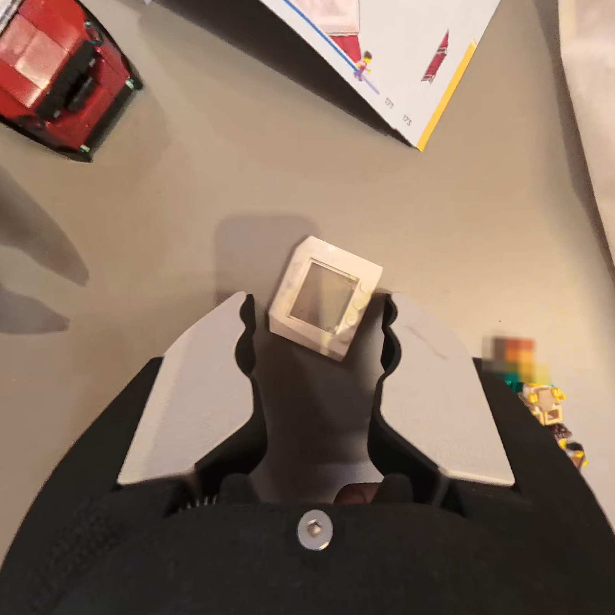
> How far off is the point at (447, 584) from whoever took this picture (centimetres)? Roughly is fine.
Somewhere near 4 centimetres.
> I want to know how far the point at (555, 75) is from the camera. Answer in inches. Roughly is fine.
5 inches or so.
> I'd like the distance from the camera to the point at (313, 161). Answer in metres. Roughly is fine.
I'd say 0.15 metres.
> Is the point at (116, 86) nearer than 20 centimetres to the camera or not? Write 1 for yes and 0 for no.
1
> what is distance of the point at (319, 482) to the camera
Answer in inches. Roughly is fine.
Around 6 inches.
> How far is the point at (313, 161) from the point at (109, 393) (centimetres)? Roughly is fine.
Roughly 15 centimetres.
